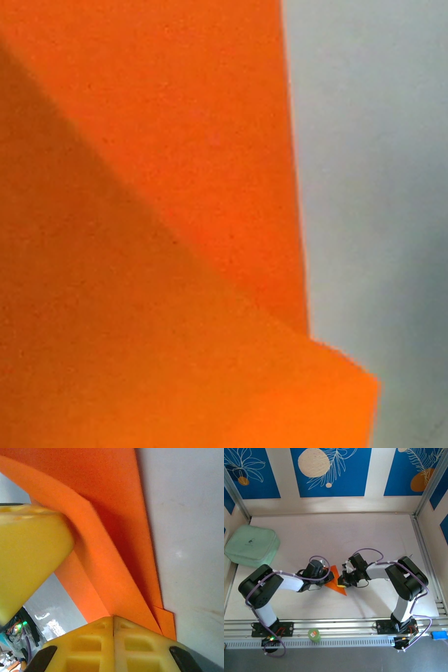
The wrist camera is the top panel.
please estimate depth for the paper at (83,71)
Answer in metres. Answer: 0.087
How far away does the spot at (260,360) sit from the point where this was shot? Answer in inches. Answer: 3.8
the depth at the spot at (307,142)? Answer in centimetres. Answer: 11.9
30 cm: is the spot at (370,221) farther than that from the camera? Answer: no
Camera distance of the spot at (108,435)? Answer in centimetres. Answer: 7.7
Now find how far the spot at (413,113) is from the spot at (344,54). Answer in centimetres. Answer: 2.4
